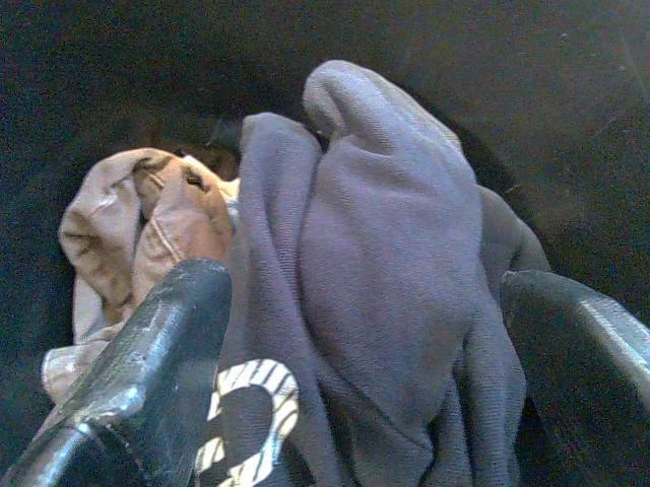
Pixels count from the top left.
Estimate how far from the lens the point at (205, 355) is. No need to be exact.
about 3 in

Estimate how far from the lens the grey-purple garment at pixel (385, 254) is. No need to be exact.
about 5 in

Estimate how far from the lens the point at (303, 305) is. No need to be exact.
about 5 in

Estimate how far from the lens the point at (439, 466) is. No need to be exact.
about 4 in

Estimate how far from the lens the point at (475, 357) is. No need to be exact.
about 5 in

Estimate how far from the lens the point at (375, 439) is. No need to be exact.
about 4 in

